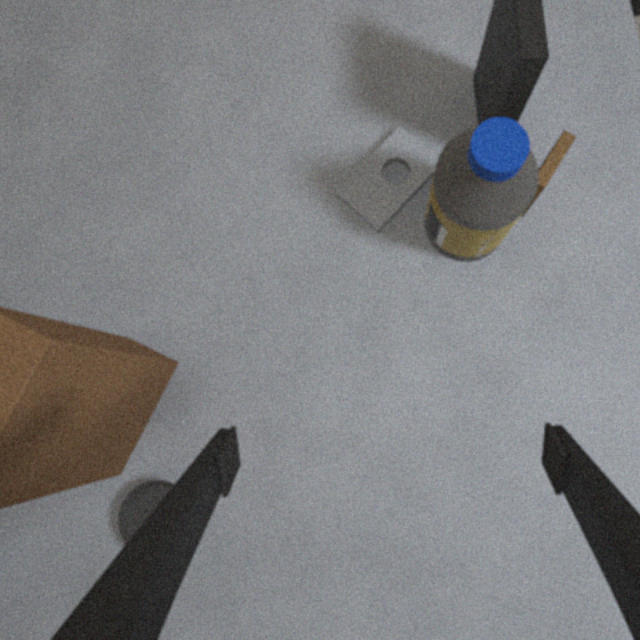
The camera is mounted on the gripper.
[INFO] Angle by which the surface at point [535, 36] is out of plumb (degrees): 90
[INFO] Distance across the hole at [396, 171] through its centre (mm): 21
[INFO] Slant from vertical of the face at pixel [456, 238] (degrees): 0
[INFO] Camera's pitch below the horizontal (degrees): 79
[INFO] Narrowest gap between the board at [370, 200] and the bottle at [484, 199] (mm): 11
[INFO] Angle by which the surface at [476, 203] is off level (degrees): 56
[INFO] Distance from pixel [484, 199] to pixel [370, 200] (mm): 118
